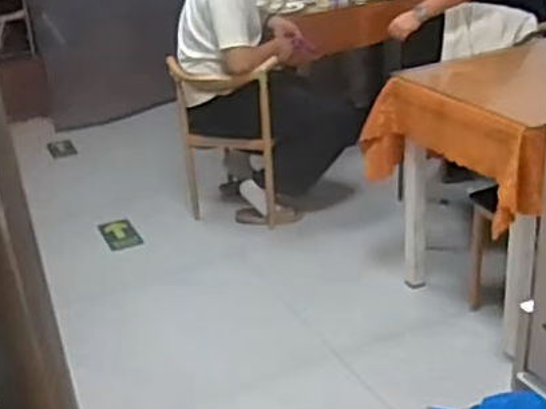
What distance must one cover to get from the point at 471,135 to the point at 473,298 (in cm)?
75.9

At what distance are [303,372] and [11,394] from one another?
172.2cm

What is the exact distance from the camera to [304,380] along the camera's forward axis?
2018 mm

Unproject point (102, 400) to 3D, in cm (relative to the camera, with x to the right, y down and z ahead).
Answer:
(-45.7, 52.5, 207.1)

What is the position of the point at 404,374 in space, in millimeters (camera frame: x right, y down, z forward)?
(408, 531, 2473)

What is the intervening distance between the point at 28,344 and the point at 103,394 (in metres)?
1.822

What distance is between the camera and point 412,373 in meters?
2.486

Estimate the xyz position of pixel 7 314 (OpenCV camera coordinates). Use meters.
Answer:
(-0.115, 0.048, 0.335)

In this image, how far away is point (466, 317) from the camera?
2.765 m

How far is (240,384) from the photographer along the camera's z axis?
6.602 feet

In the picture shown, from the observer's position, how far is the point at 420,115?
8.116 ft

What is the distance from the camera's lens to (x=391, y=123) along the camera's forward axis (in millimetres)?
2593

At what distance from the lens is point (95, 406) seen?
6.780ft

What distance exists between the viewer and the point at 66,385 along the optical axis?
14.12 inches

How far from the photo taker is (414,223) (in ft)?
8.988
